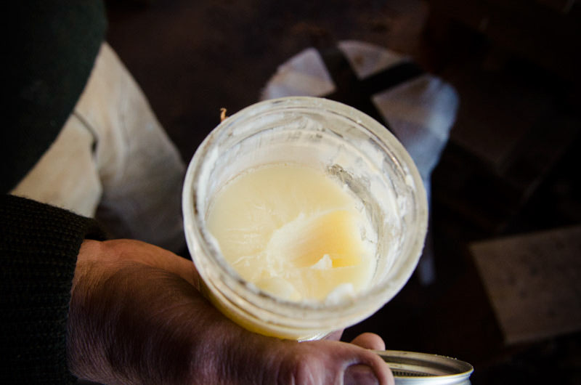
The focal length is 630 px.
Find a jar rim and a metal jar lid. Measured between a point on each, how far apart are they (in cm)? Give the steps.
Jar rim: pixel (252, 290), depth ≈ 20.0 cm
Metal jar lid: pixel (425, 368), depth ≈ 23.8 cm
Difference across the image ≈ 7.2 cm
Depth difference = 23.8 - 20.0 = 3.8 cm
Total distance = √(difference across the image² + depth difference²) = √(7.2² + 3.8²) = 8.1 cm
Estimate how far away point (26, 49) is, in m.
0.329
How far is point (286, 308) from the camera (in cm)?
20.0
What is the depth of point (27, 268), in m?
0.240
